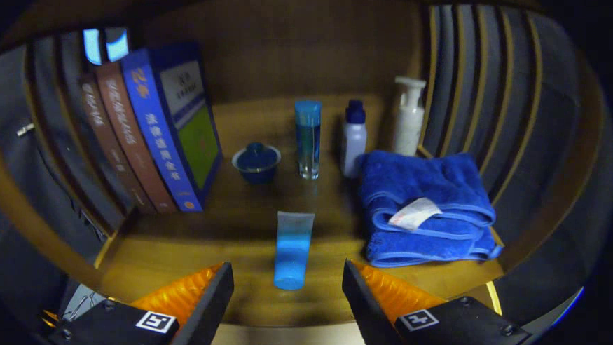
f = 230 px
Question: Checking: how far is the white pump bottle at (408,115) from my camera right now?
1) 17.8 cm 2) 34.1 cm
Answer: 2) 34.1 cm

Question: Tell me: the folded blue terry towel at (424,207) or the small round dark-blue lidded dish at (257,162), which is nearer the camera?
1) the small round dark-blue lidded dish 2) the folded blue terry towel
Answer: 2) the folded blue terry towel

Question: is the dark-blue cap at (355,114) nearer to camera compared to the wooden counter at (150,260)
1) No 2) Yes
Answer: 1) No

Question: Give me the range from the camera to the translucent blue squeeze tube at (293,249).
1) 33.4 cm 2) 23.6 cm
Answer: 2) 23.6 cm

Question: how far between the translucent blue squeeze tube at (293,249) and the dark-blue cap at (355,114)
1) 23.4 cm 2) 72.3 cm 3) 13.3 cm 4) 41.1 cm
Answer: 1) 23.4 cm

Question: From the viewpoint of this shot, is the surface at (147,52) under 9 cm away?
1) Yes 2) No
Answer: 2) No

